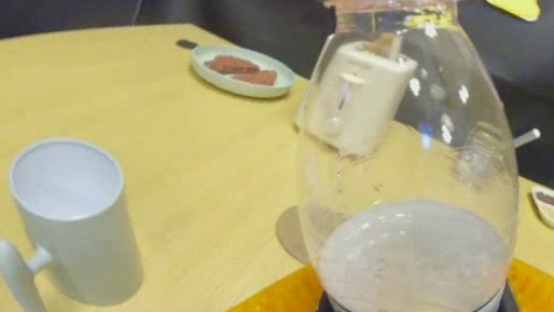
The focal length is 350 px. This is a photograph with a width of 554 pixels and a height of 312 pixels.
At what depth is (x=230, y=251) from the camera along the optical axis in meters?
0.311

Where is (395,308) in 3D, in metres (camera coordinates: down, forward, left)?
(0.050, 0.087, -0.029)

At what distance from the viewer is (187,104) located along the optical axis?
0.539m

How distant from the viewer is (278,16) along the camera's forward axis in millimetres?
834

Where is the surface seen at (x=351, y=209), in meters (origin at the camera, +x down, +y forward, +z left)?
(0.015, 0.085, -0.018)

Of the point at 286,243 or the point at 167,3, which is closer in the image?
the point at 286,243

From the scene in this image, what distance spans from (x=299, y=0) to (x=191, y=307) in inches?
31.25

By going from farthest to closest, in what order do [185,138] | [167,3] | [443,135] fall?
[167,3]
[185,138]
[443,135]

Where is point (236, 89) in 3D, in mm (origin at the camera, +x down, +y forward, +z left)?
(-126, 596, 74)

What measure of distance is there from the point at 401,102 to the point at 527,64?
76.0 cm

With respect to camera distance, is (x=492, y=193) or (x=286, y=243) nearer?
(x=492, y=193)

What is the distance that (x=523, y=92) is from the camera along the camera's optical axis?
624 millimetres

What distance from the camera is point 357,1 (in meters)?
0.076

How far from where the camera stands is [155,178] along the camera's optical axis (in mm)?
376

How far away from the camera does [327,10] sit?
77.4cm

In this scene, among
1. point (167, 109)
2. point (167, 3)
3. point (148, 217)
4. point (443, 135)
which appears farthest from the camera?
point (167, 3)

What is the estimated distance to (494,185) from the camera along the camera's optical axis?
7.5 centimetres

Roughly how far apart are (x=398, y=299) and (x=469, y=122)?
58 mm

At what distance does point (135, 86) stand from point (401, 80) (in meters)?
0.557

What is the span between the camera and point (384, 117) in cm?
7.6

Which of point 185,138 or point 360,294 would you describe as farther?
point 185,138

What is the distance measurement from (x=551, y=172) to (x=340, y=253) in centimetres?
83.0
